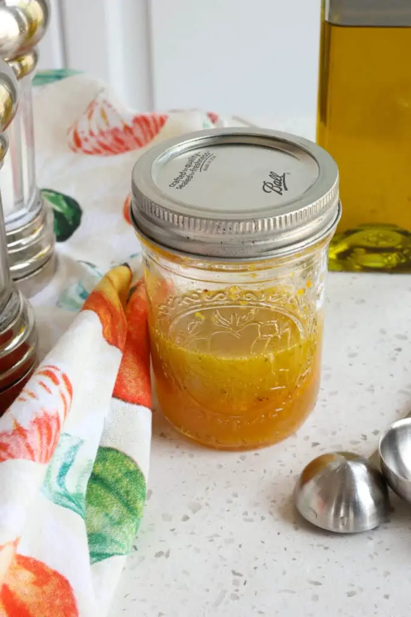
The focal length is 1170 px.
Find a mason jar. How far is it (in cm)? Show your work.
Location: (236, 279)
Edges: (234, 128), (236, 446)
Size in pixels = √((236 − 234)² + (446 − 128)²) = 318 px
True size ≈ 11.5 cm
Distance = focal length × true size / size in pixels = 1170 × 11.5 / 318 = 42.3 cm
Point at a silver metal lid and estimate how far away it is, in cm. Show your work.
Location: (236, 194)
Edges: (134, 194), (337, 193)
Size in pixels = √((337 − 134)² + (194 − 193)²) = 203 px
True size ≈ 7.1 cm
Distance = focal length × true size / size in pixels = 1170 × 7.1 / 203 = 40.9 cm
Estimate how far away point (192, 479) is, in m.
0.428
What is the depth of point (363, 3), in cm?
47.3
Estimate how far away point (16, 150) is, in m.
0.499
